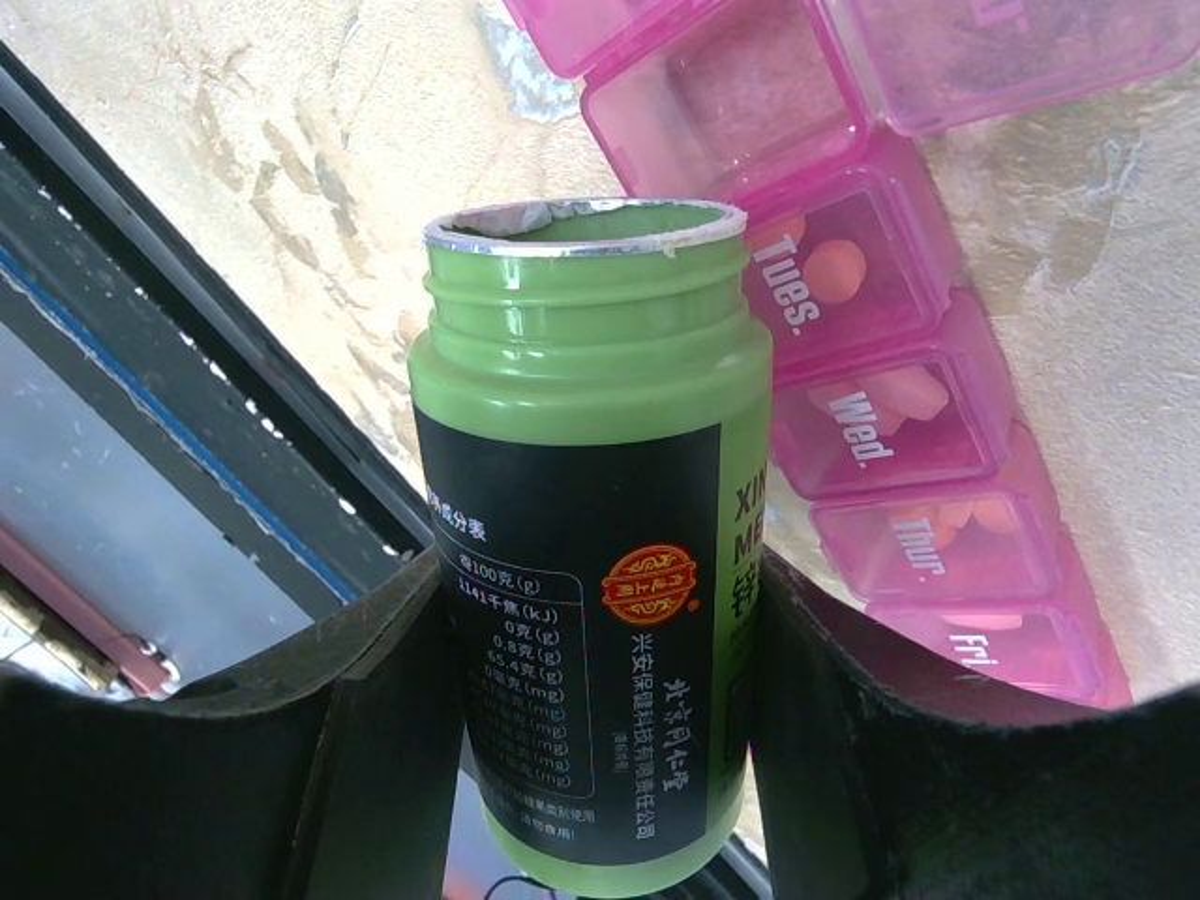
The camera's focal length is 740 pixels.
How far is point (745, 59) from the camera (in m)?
0.117
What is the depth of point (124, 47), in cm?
18.3
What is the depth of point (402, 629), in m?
0.094
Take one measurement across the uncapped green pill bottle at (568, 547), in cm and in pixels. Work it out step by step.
Physical size: about 4.4 cm
Opposite edges: (439, 547), (760, 547)
Size in pixels = 760 - 439 = 321 px
